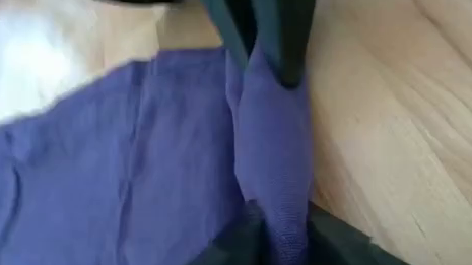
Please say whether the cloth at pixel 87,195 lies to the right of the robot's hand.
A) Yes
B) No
B) No

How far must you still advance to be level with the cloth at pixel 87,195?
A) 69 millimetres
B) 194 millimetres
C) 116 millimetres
A) 69 millimetres

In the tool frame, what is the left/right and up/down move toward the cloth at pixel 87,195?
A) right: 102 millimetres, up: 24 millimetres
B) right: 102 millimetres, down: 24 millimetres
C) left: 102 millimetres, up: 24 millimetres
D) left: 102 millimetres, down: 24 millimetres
D) left: 102 millimetres, down: 24 millimetres

